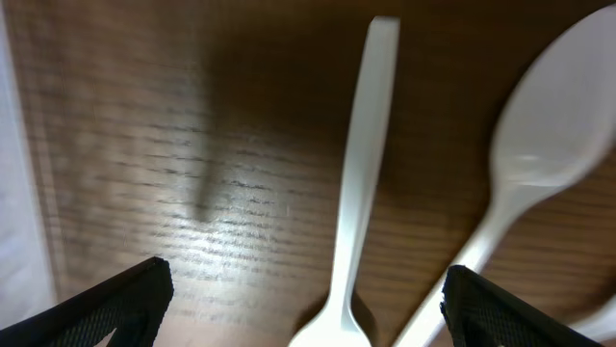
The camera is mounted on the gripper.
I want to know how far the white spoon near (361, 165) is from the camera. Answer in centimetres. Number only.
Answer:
10.6
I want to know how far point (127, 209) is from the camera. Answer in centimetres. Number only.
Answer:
11.1
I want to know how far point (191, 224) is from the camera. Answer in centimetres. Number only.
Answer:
11.3
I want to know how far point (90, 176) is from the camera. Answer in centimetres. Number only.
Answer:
10.6
